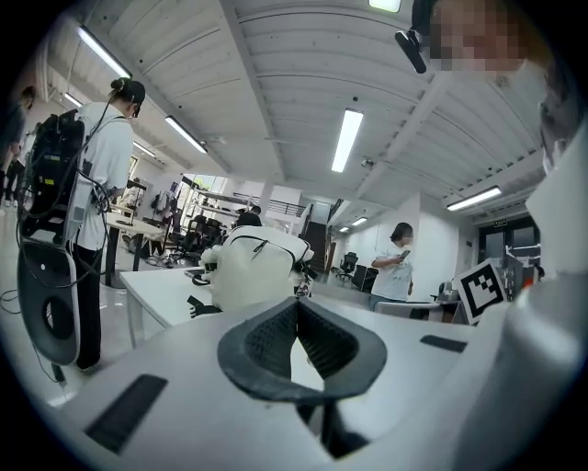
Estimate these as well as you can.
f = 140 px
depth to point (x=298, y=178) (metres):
3.69
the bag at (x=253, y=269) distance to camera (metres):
0.42
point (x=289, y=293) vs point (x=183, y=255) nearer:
point (x=289, y=293)
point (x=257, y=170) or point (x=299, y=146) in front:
point (x=299, y=146)
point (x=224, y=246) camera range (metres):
0.46
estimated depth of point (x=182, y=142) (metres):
2.62
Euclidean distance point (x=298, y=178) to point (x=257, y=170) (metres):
1.20
